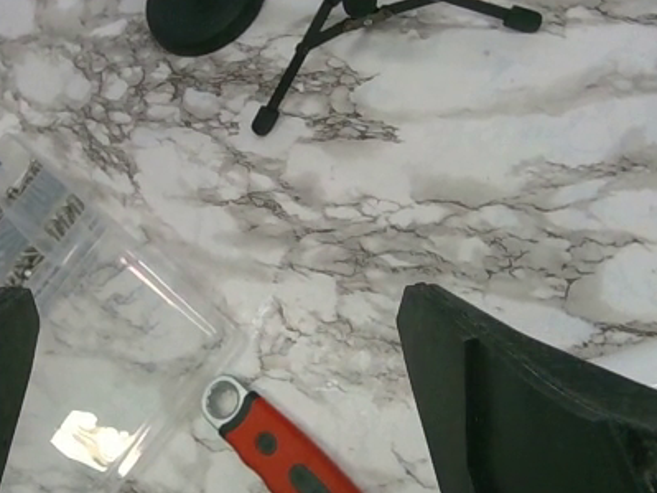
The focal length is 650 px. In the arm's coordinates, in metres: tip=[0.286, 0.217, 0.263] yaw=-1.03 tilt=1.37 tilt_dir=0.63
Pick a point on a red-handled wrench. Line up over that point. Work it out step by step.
Red-handled wrench: at (303, 487)
Spot straight below the gripper: (417, 445)
Offset right in the image ≈ -0.061 m
Offset up in the image ≈ -0.020 m
Image right, in the arm's axes = (cos(yaw), sin(yaw)) = (cos(-1.03), sin(-1.03)) = (0.515, -0.857)
Image up, in the arm's axes = (-sin(yaw), cos(yaw)) = (0.857, 0.515)
Move = offset right * image right + offset up * image up = -0.061 * (0.515, -0.857) + (-0.020) * (0.857, 0.515) = (-0.049, 0.042) m
Goal = tip + move = (0.286, 0.217) + (-0.049, 0.042) = (0.237, 0.259) m
Distance to move = sqrt((-0.049)^2 + 0.042^2) = 0.065 m
Already lined up (within 0.02 m)? 0.065 >= 0.02, so no
